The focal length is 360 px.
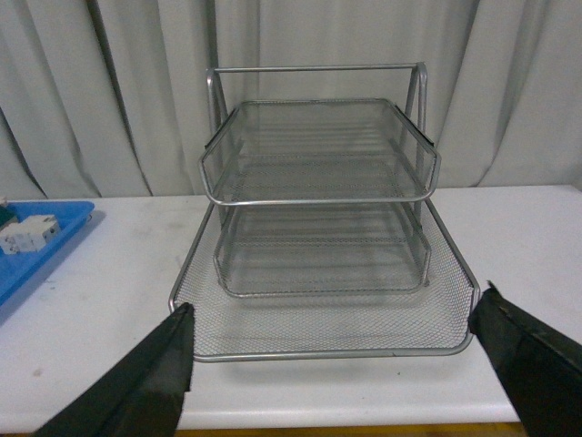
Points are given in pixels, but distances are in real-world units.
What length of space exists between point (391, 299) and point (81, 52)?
610 mm

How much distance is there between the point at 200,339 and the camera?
31.1 cm

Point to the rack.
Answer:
(317, 209)

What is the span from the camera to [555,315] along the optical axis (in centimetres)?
44.2

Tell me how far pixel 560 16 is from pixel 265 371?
669 mm

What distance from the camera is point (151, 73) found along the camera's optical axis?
601 mm

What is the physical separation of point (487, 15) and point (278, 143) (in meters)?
0.386

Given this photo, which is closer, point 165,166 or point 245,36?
point 245,36

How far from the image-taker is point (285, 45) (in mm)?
577

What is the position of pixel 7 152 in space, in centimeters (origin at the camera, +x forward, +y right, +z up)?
(68.0, -53.8, 13.4)

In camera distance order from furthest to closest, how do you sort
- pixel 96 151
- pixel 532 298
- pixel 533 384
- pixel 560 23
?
1. pixel 96 151
2. pixel 560 23
3. pixel 532 298
4. pixel 533 384

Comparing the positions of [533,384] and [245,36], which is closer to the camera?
[533,384]

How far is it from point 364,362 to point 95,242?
0.491 metres

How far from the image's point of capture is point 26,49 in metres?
0.580

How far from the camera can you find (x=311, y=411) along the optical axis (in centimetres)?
34.5

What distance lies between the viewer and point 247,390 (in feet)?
1.211

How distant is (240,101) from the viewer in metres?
0.622

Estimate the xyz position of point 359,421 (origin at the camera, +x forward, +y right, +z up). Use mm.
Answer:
(338, 64, -186)
